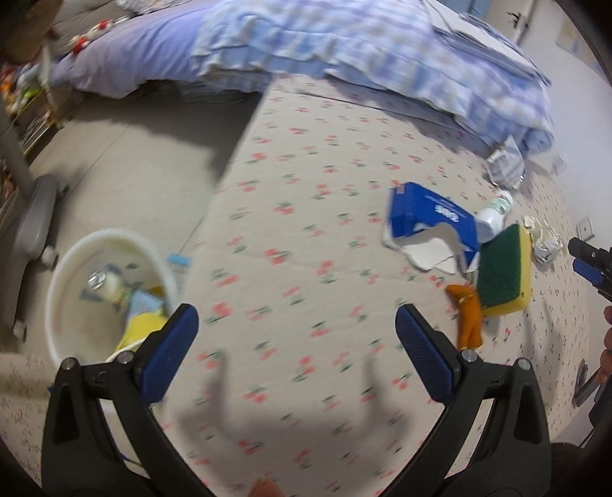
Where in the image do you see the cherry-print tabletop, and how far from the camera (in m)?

306,237, 0.200 meters

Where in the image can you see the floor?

126,161

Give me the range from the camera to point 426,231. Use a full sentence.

In this image, the depth of point 426,231 is roughly 0.194 meters.

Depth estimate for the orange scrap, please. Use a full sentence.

Relative to the camera, the orange scrap sits at a depth of 0.161 meters.

